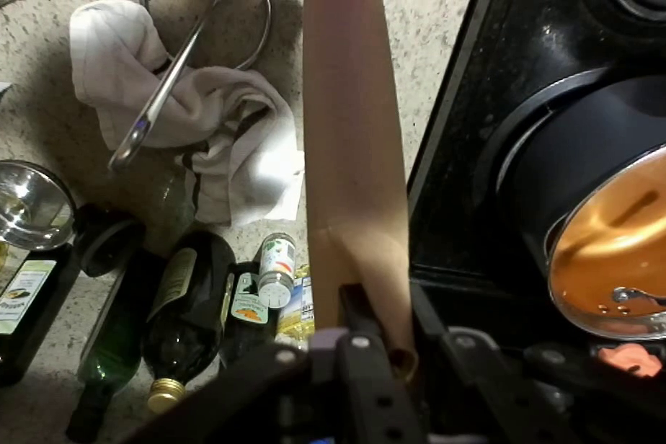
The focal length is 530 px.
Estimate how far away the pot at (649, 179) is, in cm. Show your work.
Actual size ≈ 24.6 cm
Edge pixels: (622, 81), (622, 339)
Size in the image = 339 - 81 = 258 px
Distance = focal length × actual size / size in the image = 530 × 24.6 / 258 = 50.5 cm
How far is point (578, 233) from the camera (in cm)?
61.1
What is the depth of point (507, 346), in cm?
62.2
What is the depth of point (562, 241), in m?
0.611
